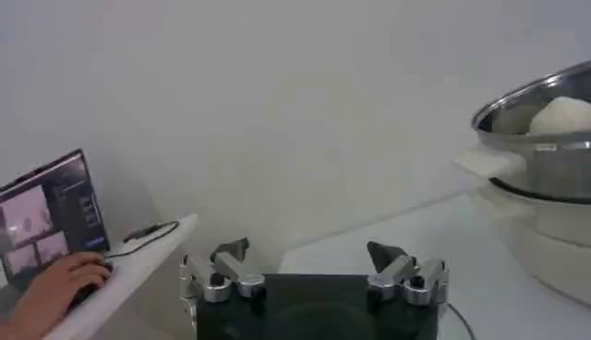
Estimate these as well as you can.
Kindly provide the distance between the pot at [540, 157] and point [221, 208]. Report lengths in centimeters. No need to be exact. 69
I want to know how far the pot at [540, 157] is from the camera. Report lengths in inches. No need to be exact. 12
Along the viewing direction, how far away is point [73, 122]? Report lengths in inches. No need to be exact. 32
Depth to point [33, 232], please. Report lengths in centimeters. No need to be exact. 77
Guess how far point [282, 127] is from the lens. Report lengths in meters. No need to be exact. 0.72
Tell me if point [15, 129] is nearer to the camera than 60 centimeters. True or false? false
